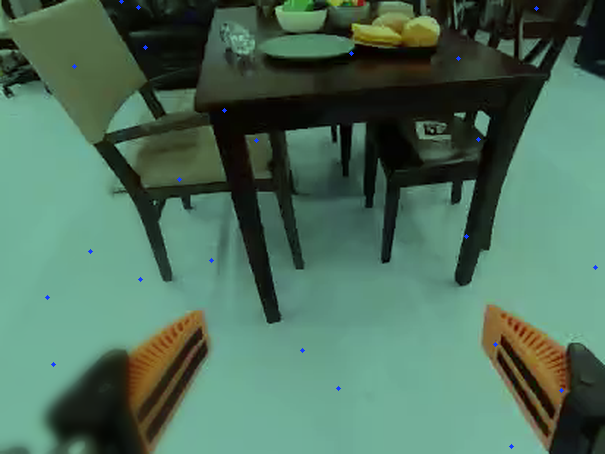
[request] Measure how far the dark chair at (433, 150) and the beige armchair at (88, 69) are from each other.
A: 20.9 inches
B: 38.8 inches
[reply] B
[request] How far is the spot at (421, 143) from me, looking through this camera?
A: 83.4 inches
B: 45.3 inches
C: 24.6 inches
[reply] B
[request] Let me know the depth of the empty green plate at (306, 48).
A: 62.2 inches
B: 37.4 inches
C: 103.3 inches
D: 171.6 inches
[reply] B
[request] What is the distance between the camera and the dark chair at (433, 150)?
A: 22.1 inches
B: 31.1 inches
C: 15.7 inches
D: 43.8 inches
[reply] D
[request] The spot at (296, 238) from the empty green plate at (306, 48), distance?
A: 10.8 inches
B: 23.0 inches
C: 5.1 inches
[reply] B
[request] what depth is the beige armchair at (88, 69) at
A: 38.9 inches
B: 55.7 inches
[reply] A
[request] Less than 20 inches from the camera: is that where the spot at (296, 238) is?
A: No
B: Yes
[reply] A
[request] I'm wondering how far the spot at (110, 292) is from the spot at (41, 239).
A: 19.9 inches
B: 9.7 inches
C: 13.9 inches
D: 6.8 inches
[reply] A
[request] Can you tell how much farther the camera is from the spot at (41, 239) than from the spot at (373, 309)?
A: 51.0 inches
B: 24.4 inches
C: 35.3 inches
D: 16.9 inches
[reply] D
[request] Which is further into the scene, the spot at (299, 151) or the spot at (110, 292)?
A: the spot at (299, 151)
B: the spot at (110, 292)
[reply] A
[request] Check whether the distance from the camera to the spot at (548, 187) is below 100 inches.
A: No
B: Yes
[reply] B
